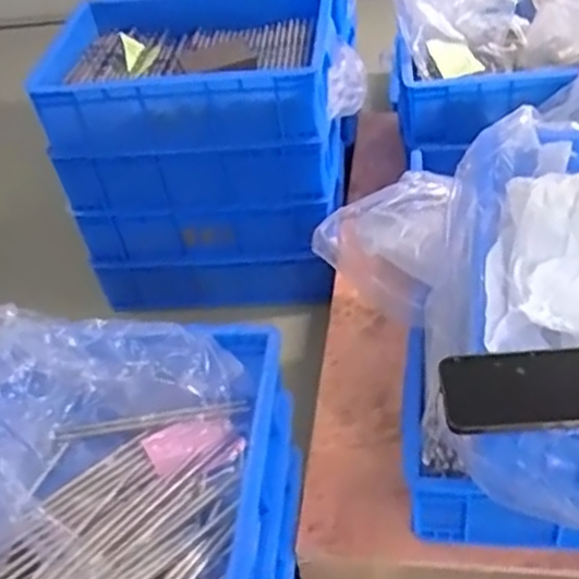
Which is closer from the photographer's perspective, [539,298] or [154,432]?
[539,298]

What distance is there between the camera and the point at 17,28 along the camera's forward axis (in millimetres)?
2356

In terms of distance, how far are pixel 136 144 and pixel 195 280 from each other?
0.268 metres

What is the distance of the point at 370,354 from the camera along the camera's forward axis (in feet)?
3.371

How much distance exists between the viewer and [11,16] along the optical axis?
2.327 m

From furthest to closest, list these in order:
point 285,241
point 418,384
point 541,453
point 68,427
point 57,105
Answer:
1. point 285,241
2. point 57,105
3. point 418,384
4. point 68,427
5. point 541,453

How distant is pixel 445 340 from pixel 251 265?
53.4 centimetres

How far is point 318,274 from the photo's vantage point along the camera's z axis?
1.246 m

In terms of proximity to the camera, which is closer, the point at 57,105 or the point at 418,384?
the point at 418,384

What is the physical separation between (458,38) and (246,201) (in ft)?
1.370

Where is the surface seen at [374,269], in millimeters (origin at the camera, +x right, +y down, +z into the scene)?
(121, -28, 1097)

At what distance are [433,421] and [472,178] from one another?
26.1 cm

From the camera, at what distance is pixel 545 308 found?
66.9 centimetres

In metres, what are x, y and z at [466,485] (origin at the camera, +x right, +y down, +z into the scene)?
(0.174, 0.193, 0.757)

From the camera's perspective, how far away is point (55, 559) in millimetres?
717

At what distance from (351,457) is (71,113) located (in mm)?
600

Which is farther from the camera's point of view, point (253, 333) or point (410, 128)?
point (410, 128)

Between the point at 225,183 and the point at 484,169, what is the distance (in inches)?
17.59

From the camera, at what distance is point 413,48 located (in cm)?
118.3

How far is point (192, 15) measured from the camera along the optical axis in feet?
3.932

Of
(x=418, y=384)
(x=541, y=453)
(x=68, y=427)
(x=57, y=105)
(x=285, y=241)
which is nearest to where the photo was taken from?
(x=541, y=453)

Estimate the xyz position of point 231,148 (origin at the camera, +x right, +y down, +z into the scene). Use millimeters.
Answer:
(-80, -197, 1093)

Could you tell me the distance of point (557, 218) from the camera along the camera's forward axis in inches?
27.59
